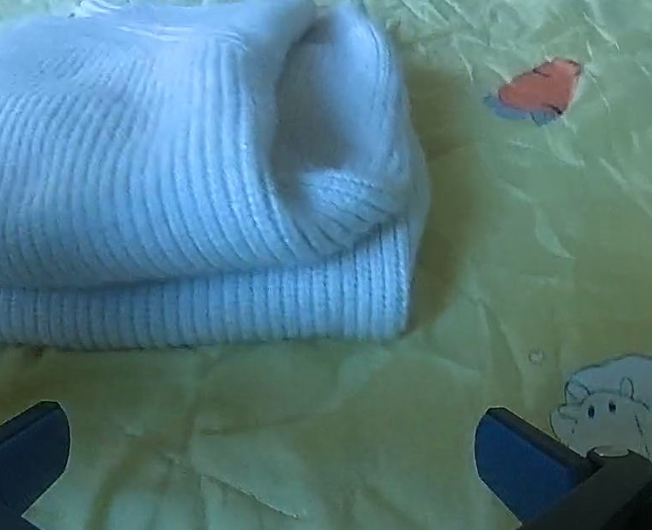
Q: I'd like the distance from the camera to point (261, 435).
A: about 18.0 cm
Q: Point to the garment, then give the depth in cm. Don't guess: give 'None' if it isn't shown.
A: (119, 202), 16.8 cm
